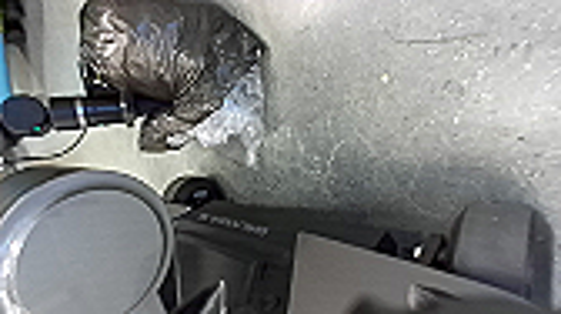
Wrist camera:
Seen from the camera, the shiny bag @ 168,51 lies at a depth of 45.6 centimetres.
In the real scene, the shiny bag @ 168,51 and pixel 392,148 are separated by 35.5 centimetres, point to point.
Between pixel 392,148 and pixel 225,15, the one closer to the camera is pixel 392,148.
Pixel 298,131 appears at a camera distance of 49.8 centimetres.
The camera is separated from pixel 492,218 by 28.6 centimetres.
By my estimate, pixel 485,108 is 32.2 centimetres from the camera.
Taking depth into account, pixel 225,15 and pixel 492,218 are 44.1 centimetres apart.
